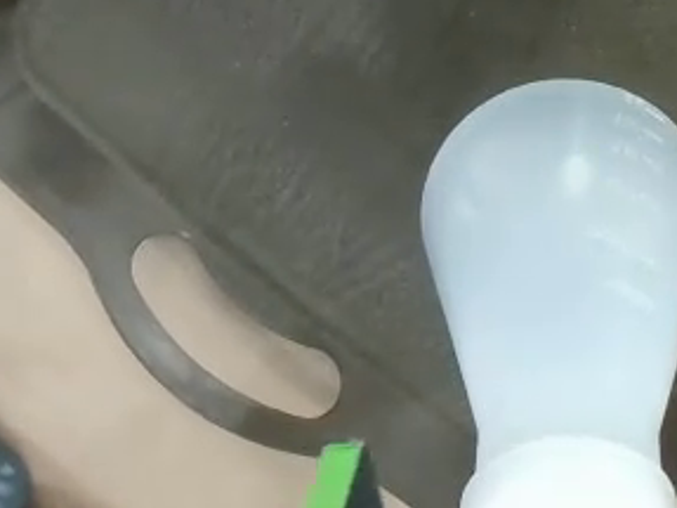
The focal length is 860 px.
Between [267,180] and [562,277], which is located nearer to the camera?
[562,277]

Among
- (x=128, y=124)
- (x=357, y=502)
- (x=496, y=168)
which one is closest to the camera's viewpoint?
(x=357, y=502)

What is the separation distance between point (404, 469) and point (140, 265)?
118 millimetres

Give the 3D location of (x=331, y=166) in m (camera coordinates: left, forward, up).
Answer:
(0.002, 0.266, 0.027)

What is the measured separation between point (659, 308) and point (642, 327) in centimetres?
1.2

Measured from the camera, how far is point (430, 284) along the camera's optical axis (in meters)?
0.28

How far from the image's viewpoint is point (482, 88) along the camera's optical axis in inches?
9.55

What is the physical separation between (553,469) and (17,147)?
211mm

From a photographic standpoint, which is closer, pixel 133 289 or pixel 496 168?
pixel 496 168

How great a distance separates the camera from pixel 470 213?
200mm

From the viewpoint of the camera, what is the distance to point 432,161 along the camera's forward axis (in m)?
0.26

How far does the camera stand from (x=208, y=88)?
26.2cm

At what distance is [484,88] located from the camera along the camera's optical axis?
242 millimetres

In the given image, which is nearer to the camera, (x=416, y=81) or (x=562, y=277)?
(x=562, y=277)

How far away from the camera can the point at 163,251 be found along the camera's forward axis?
0.30 metres

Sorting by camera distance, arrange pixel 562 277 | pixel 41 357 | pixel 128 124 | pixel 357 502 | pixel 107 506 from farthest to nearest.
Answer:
pixel 107 506 > pixel 41 357 > pixel 128 124 > pixel 562 277 > pixel 357 502

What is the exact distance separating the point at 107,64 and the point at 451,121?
0.11m

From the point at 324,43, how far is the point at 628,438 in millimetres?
153

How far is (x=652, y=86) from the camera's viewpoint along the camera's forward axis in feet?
0.75

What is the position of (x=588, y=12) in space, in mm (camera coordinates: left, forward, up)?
(-68, 224, 67)

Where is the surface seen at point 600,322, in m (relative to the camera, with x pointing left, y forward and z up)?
(-0.050, 0.160, -0.013)

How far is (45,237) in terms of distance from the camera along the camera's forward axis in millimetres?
311

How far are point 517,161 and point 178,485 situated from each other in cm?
23.1
